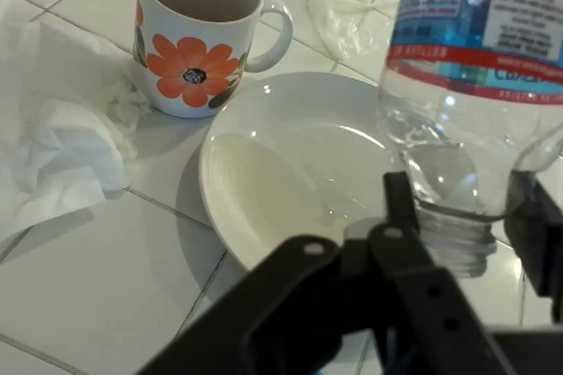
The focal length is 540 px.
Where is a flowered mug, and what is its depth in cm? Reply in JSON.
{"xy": [199, 6], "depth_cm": 40.4}
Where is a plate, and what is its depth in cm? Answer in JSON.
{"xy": [294, 156], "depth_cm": 42.9}
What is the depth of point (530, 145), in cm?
14.3
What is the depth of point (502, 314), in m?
0.410
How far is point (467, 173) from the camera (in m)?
0.146
